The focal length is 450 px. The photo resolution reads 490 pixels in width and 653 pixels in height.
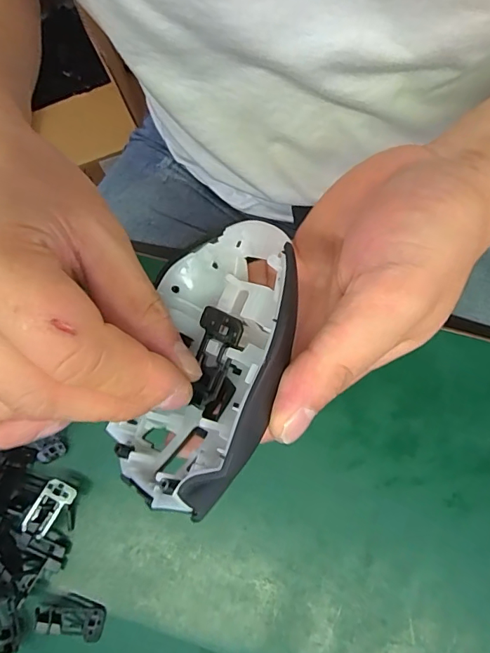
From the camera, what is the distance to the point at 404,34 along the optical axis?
0.740ft

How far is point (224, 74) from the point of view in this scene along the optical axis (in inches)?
11.04

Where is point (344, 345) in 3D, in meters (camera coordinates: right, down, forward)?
(0.035, 0.007, 0.157)

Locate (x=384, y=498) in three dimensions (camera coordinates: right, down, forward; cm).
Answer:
(9.5, 11.7, 30.4)

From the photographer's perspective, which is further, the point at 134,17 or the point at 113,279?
the point at 134,17

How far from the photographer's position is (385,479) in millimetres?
307

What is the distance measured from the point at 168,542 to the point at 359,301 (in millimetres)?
236

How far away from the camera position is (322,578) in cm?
29.5

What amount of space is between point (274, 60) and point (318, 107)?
58 mm

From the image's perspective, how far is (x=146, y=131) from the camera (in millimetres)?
489

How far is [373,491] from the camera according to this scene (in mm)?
306

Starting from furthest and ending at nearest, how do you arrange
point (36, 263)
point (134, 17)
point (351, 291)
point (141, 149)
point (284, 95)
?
point (141, 149)
point (284, 95)
point (134, 17)
point (351, 291)
point (36, 263)

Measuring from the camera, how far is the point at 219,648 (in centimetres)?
29.0

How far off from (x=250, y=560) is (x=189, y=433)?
0.506ft

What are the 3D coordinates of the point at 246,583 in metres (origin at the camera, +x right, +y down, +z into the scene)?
(0.001, 0.171, 0.297)

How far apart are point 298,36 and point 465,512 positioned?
30.8cm

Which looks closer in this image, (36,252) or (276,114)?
(36,252)

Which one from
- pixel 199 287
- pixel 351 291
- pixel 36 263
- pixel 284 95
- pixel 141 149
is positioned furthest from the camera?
pixel 141 149

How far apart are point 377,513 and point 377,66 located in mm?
277

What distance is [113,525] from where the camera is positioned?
12.23 inches

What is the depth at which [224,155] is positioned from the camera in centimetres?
33.9

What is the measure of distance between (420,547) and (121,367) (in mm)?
255

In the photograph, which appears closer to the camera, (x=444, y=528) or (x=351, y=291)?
(x=351, y=291)
